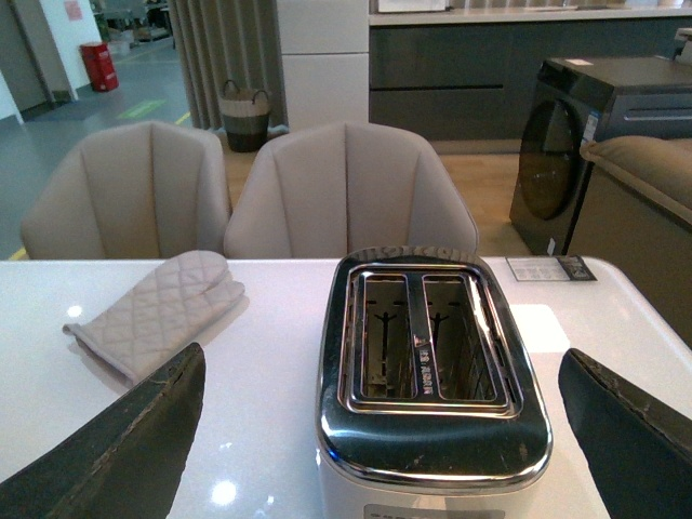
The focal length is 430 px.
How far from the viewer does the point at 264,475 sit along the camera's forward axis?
0.436 meters

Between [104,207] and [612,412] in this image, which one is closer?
[612,412]

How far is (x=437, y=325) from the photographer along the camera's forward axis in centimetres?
42.8

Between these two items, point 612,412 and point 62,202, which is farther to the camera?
point 62,202

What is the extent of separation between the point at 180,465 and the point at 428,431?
0.197 metres

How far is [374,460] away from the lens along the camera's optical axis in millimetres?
243

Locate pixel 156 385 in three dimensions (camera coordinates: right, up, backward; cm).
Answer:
(-3.6, -2.3, -8.2)

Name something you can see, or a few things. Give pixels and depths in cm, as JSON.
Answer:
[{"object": "toaster", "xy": [433, 434], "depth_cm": 25.5}]

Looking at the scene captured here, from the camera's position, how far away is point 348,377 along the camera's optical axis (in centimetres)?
29.3

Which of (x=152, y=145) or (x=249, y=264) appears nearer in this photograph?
(x=249, y=264)

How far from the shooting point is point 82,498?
0.060 meters

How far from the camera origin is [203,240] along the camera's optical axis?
89.3cm

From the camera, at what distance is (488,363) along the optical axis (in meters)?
0.313

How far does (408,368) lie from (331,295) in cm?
9.1

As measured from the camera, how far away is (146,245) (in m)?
0.989

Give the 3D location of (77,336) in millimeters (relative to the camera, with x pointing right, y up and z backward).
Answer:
(-348, -94, -553)

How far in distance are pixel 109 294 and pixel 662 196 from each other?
1.377m

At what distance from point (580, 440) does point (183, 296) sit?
24.22 inches
